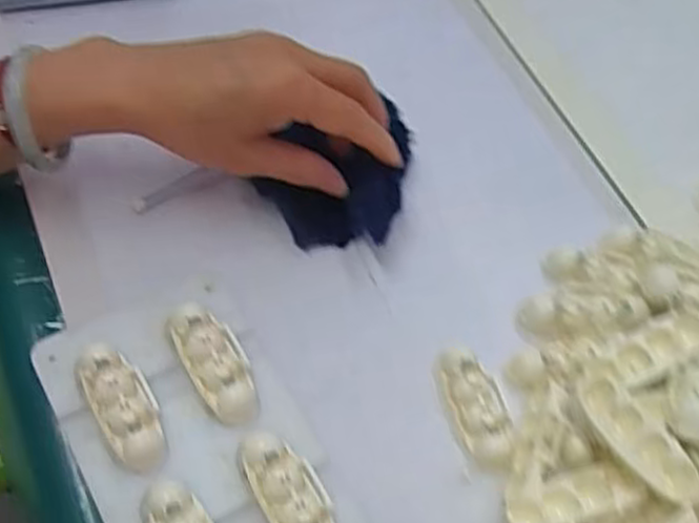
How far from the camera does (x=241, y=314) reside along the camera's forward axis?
0.38 meters

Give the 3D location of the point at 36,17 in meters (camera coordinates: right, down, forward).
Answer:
(-0.205, -0.159, 0.497)

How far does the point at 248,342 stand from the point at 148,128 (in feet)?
0.37

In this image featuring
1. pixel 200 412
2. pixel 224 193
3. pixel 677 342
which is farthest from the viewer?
pixel 224 193

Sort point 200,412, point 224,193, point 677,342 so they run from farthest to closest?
point 224,193, point 677,342, point 200,412

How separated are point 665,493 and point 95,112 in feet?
1.00

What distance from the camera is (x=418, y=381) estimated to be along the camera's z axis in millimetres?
389

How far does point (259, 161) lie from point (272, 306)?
2.87 inches

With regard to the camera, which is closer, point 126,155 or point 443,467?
point 443,467

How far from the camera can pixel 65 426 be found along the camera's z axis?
337mm

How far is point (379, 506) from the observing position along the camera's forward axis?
346 millimetres

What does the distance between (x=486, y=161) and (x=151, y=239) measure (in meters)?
0.22

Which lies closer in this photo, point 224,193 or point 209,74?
point 209,74

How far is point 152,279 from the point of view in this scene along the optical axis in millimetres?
387

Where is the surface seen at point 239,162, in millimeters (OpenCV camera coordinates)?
(-56, -49, 386)

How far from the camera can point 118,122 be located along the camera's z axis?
363 mm

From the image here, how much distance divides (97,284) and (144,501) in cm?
12.0

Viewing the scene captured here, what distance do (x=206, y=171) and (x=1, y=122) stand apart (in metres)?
0.12

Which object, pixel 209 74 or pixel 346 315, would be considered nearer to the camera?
pixel 209 74

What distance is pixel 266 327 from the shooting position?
38.0 centimetres

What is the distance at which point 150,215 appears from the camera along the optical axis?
0.42 meters

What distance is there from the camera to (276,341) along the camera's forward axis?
375mm

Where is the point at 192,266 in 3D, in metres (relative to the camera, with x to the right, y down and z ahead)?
(-0.082, 0.003, 0.398)
